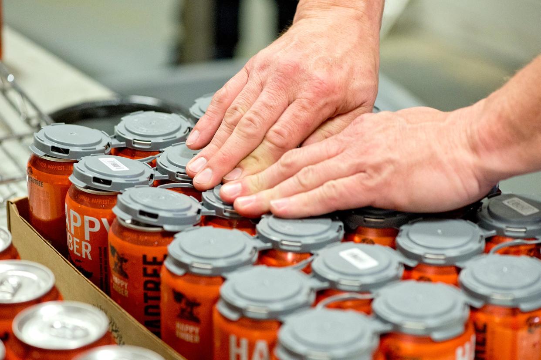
distance from camera to the white barcode sticker at <359, 258>? Answer in cm. Round it. -> 75 cm
what length is the gray cap on can at <327, 335>
Answer in cm. Round it. -> 6 cm
Straight-line distance, the gray cap on can at <327, 335> to the orange can in box at <57, 174>? Answer in cm. Round it. -> 33 cm
So how far away from us is the orange beer can at <145, 247> in this picture? Answer in cm. Round it. -> 78 cm
Which is bigger, the white barcode sticker at <359, 258> or the gray plastic can lid at <210, 251>? -> the gray plastic can lid
what's the real distance the gray plastic can lid at <210, 251> to the orange beer can at <145, 247>
Answer in cm. Round it. -> 6 cm
